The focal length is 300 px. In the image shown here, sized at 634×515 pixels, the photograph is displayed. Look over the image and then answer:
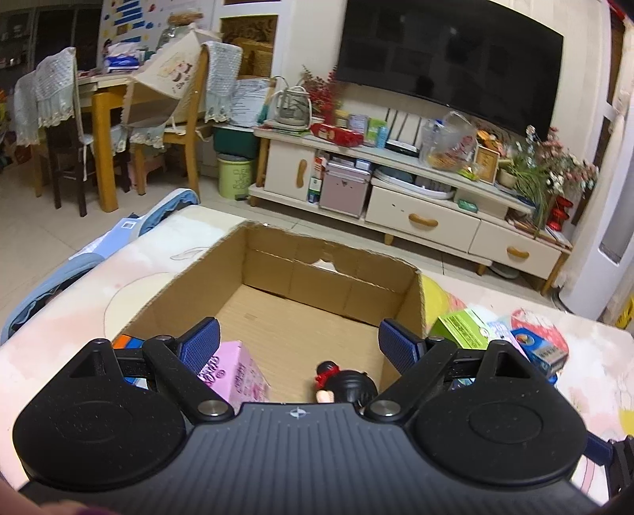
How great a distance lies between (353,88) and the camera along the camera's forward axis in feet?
4.278

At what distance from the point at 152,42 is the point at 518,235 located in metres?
2.528

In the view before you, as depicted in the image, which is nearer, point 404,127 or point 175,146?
point 404,127

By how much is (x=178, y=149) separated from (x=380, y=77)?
1282 mm

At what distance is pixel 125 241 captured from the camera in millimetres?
530

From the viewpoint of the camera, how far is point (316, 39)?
1224 mm

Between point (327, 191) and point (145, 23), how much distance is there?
1.885m

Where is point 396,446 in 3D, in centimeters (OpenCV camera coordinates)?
(1.8, 3.7, 4.4)

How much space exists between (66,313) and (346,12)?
155.1cm

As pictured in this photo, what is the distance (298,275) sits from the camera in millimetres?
335

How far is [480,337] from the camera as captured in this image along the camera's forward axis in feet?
0.919

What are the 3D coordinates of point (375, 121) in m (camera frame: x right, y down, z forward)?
(0.347, -0.608, 1.275)

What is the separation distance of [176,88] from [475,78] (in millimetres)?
1386

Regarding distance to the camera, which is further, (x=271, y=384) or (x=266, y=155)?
(x=266, y=155)

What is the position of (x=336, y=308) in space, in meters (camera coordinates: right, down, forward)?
(0.040, 0.067, 0.339)

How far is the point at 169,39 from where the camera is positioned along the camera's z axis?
1226mm

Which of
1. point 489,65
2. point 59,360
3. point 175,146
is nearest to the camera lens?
point 59,360

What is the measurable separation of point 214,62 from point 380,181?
36.26 inches

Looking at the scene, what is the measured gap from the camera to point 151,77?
100.1 cm

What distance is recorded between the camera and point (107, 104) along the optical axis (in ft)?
3.427

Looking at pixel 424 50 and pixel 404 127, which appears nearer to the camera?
pixel 424 50

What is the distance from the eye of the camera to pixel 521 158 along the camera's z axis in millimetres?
1104

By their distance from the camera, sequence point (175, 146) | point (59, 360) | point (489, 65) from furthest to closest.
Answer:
point (175, 146)
point (489, 65)
point (59, 360)
